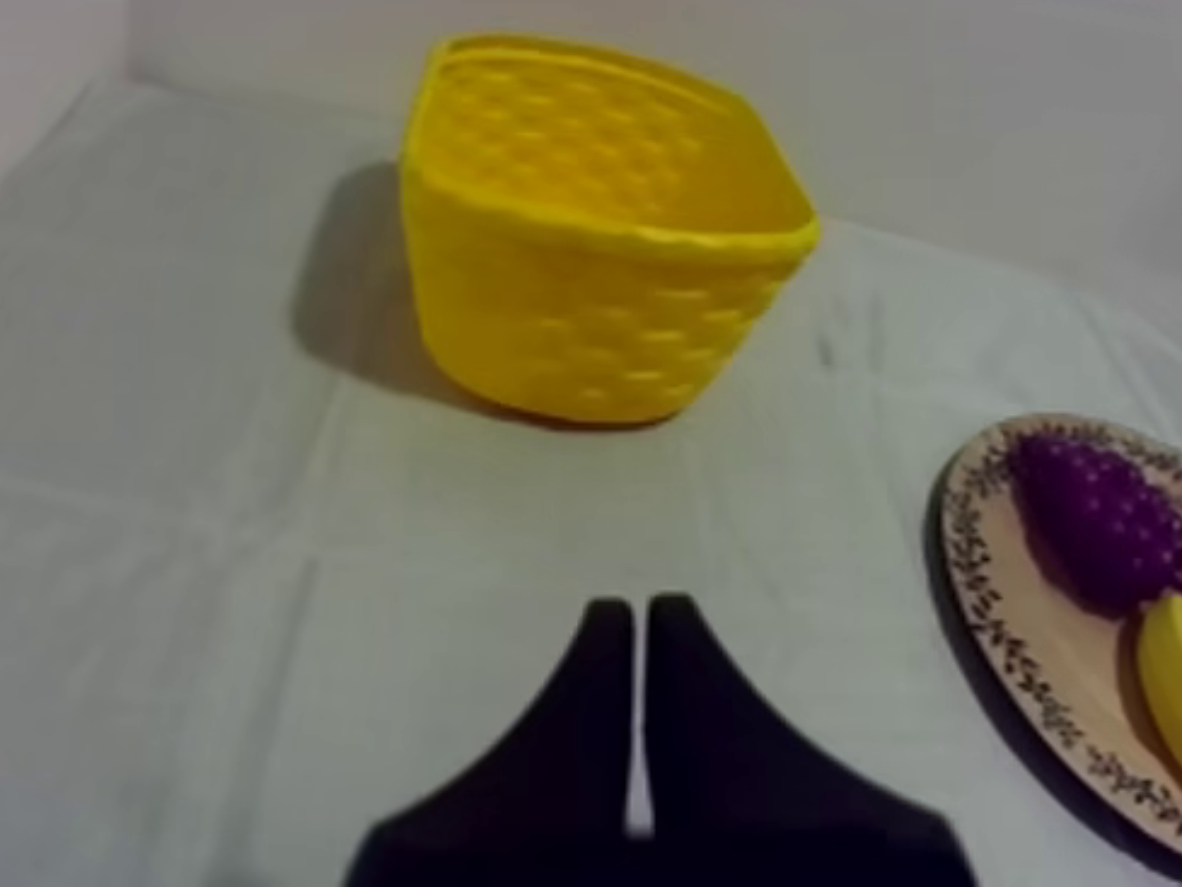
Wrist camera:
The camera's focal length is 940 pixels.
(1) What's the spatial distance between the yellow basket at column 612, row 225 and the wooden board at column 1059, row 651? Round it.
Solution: Approximately 28 centimeters.
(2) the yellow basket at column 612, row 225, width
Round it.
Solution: Approximately 17 centimeters.
